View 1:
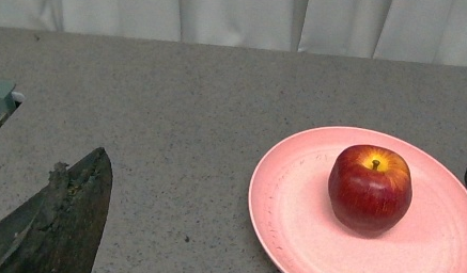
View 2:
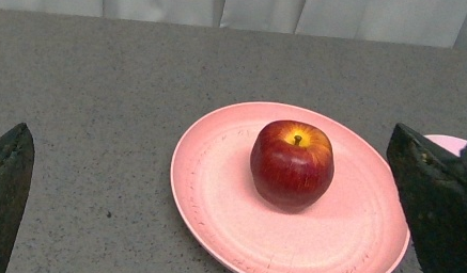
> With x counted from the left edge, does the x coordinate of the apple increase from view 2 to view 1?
yes
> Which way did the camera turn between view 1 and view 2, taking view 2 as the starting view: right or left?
left
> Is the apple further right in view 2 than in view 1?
no
